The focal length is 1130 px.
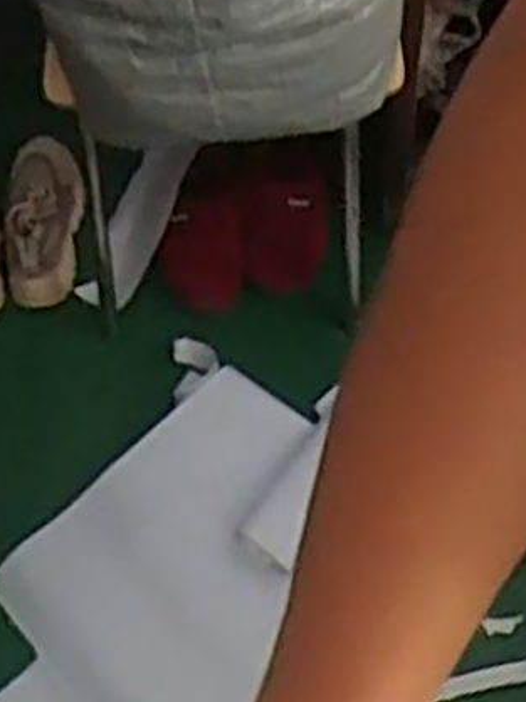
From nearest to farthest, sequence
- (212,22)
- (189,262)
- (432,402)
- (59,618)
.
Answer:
(432,402)
(212,22)
(59,618)
(189,262)

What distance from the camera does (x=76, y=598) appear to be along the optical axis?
1.361 meters

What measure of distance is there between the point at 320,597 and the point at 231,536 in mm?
1041

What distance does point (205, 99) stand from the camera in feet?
3.506

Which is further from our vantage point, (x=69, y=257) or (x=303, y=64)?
(x=69, y=257)

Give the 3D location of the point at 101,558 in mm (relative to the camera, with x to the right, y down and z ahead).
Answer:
(-187, 236, 1378)

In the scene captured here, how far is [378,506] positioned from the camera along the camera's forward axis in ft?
1.159

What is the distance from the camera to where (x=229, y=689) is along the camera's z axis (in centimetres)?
131.6

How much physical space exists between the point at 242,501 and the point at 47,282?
1.351 feet

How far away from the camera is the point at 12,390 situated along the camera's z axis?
1.565 m

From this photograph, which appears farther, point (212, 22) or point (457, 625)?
point (212, 22)

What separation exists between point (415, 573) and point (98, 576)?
42.06 inches

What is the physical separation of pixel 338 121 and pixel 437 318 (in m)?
0.838

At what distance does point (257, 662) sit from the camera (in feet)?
4.371

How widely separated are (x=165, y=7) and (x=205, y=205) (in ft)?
1.972

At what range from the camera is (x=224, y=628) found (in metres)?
1.352

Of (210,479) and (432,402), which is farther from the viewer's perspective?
(210,479)

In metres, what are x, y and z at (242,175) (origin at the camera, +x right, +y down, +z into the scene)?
(-0.028, -0.245, 1.559)

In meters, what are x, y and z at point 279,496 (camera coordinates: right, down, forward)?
(0.021, 0.168, 1.378)

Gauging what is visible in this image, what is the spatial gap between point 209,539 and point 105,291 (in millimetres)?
385

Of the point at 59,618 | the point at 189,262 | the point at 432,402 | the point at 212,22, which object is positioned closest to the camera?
the point at 432,402

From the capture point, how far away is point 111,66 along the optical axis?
3.472ft

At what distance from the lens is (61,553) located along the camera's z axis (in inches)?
54.31
